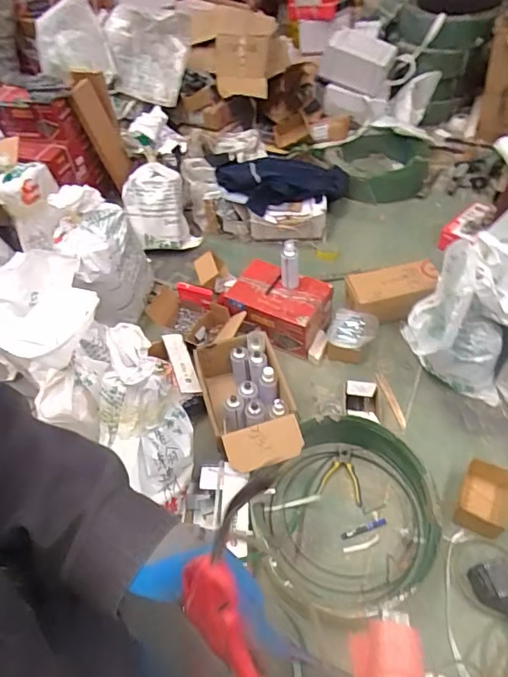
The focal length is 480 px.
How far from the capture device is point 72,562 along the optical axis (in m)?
0.33

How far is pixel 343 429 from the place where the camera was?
4.913 feet

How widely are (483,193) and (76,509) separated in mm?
2504

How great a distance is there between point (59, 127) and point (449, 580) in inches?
92.92

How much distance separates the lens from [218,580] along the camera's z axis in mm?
297

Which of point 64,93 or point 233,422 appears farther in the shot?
point 64,93

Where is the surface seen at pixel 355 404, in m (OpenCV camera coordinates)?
(0.351, 0.226, 1.652)

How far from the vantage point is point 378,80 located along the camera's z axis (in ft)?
8.20

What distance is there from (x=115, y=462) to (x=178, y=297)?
1651 millimetres

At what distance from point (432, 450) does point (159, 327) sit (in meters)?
1.11

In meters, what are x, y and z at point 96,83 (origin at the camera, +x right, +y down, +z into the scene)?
(-0.834, -1.353, 2.537)

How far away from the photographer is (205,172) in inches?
87.68

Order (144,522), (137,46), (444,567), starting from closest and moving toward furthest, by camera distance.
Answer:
1. (144,522)
2. (444,567)
3. (137,46)

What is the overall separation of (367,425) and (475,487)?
1.283 feet

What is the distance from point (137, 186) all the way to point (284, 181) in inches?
26.49

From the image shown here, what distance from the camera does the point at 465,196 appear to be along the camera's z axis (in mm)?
2358

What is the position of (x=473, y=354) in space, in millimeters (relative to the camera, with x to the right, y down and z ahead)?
(738, 52, 1607)

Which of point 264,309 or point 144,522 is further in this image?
point 264,309

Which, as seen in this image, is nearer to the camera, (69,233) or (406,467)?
(406,467)

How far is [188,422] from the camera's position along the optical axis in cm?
141.0

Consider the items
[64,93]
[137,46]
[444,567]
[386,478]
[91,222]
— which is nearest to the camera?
[444,567]

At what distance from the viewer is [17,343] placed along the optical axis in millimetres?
1183

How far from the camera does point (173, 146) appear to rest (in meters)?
2.54
